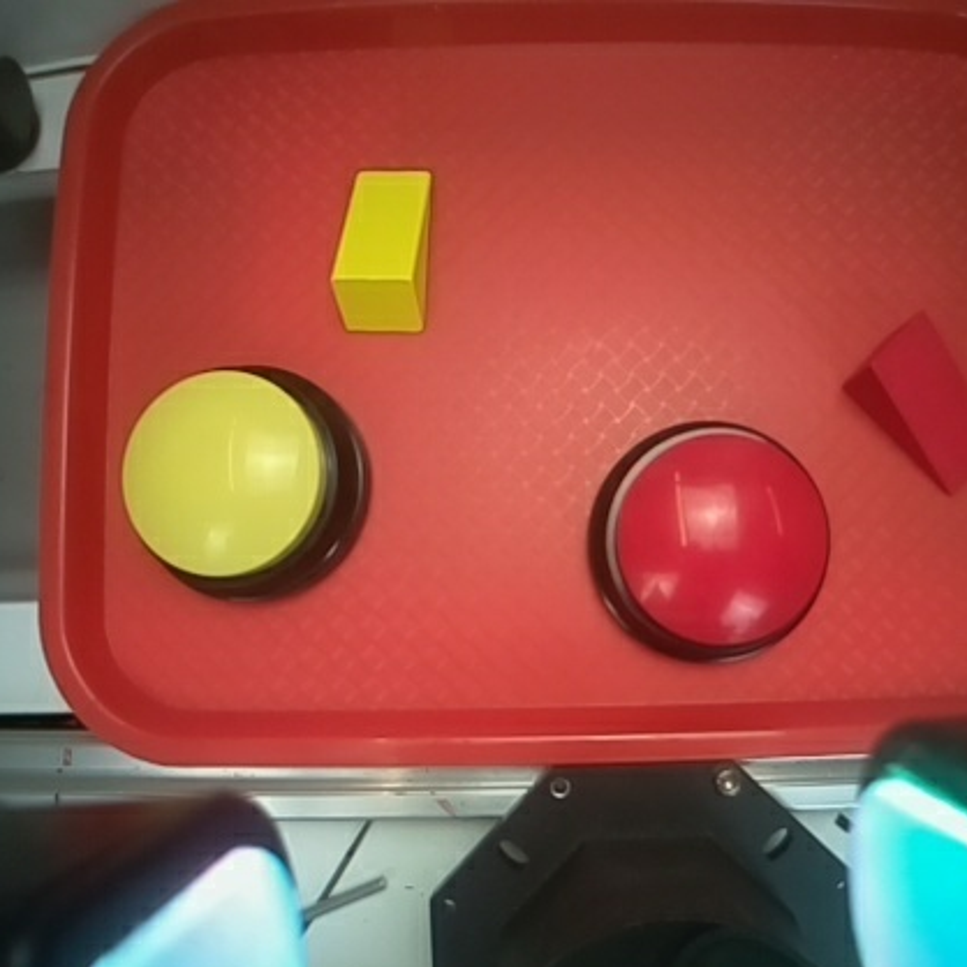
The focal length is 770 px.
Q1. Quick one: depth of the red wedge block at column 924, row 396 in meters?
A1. 0.290m

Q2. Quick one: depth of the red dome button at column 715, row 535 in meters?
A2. 0.263m

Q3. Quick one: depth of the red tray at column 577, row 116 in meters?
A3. 0.303m

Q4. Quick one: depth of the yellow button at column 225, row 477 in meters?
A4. 0.248m

